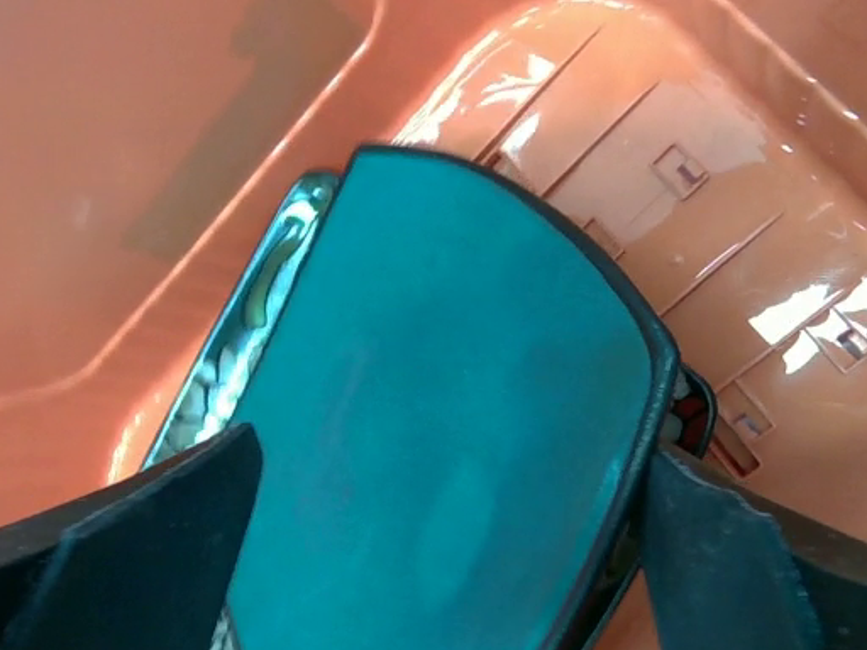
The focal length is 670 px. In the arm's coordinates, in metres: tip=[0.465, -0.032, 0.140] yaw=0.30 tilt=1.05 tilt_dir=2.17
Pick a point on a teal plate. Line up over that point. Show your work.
Teal plate: pixel (452, 517)
Spot straight below the gripper: (489, 444)
Gap right in the picture ≈ -0.011 m
Gap up in the picture ≈ -0.019 m
Picture right, in the arm's axes = (cos(yaw), sin(yaw)) = (cos(0.30), sin(0.30)) = (0.955, 0.296)
Picture up, in the arm's axes = (-sin(yaw), cos(yaw)) = (-0.296, 0.955)
Move = gap right * picture right + gap up * picture up = -0.011 * (0.955, 0.296) + (-0.019) * (-0.296, 0.955) = (-0.005, -0.021) m
New position = tip + move = (0.465, -0.032) + (-0.005, -0.021) = (0.460, -0.053) m
Distance to move = sqrt((-0.005)^2 + (-0.021)^2) = 0.022 m
Lined up already (within 0.02 m)? 0.022 >= 0.02, so no
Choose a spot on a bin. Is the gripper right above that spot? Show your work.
Bin: pixel (739, 144)
Spot straight below the gripper: (489, 444)
Gap right in the picture ≈ 0.058 m
Gap up in the picture ≈ 0.100 m
Picture right, in the arm's axes = (cos(yaw), sin(yaw)) = (cos(0.30), sin(0.30)) = (0.955, 0.296)
Picture up, in the arm's axes = (-sin(yaw), cos(yaw)) = (-0.296, 0.955)
Move = gap right * picture right + gap up * picture up = 0.058 * (0.955, 0.296) + 0.100 * (-0.296, 0.955) = (0.026, 0.113) m
New position = tip + move = (0.465, -0.032) + (0.026, 0.113) = (0.491, 0.081) m
Distance to move = sqrt(0.026^2 + 0.113^2) = 0.116 m
Lined up (within 0.02 m)? 0.116 >= 0.02, so no
